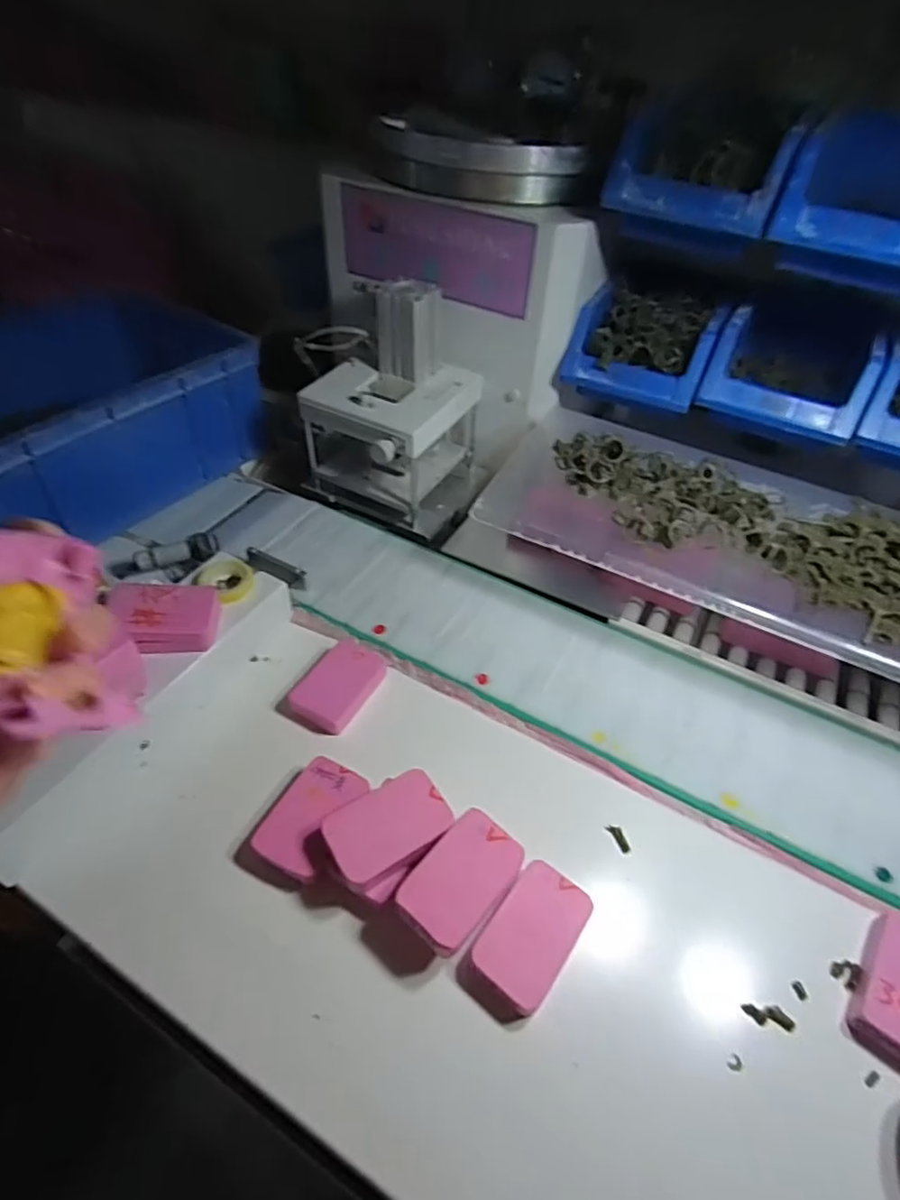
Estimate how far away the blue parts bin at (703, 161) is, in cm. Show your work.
Edges: (609, 172), (788, 172)
True size ≈ 13.9 cm
Apparent size = 788 − 609 = 179 px
Focal length ≈ 610 px
Depth = focal length × true size ÷ apparent size = 610 × 13.9 ÷ 179 = 47.4 cm
